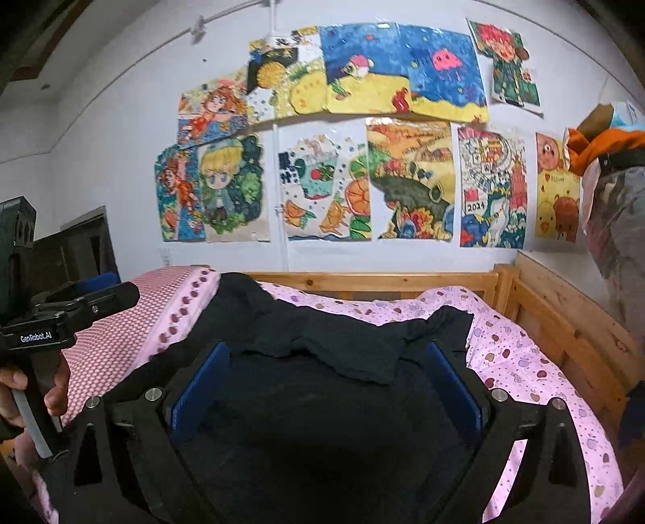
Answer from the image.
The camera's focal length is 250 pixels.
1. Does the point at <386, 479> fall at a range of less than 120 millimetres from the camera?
no
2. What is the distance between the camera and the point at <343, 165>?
670 millimetres
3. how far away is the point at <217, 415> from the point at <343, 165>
657 millimetres
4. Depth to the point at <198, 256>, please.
866 millimetres
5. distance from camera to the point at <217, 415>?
264 millimetres
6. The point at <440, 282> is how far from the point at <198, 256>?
827 millimetres
